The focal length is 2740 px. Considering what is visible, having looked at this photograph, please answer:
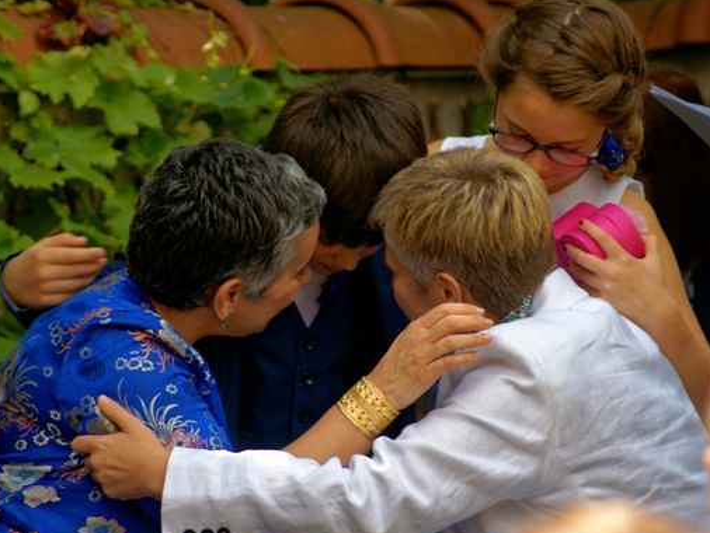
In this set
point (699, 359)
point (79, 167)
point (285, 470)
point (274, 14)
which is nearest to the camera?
point (285, 470)

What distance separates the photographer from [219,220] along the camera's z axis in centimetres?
490

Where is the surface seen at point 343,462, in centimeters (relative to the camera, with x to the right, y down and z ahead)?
(-2, 35, 491)

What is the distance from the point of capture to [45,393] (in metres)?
4.87

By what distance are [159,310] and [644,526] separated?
2899 millimetres

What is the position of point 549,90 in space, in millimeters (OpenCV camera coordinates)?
(408, -369, 5753)

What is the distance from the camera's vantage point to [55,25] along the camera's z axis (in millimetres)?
6851

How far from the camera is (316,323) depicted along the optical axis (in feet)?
18.9

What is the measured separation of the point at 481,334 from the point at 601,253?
2.74ft

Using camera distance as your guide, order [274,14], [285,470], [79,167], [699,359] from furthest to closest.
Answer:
[274,14] → [79,167] → [699,359] → [285,470]

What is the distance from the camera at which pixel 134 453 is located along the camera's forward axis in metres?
4.58

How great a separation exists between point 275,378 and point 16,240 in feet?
3.44

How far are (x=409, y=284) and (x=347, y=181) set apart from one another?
0.43m

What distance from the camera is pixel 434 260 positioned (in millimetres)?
5008

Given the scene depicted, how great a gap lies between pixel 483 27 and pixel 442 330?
425 cm

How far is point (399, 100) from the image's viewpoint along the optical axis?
18.8ft

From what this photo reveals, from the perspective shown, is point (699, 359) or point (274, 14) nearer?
point (699, 359)

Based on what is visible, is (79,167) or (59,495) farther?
(79,167)

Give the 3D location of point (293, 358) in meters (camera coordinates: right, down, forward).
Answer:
(-0.13, 0.19, 5.70)

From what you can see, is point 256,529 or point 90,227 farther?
point 90,227

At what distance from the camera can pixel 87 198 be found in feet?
22.5

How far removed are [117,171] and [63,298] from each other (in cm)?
156

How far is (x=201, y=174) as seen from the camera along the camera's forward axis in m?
4.96
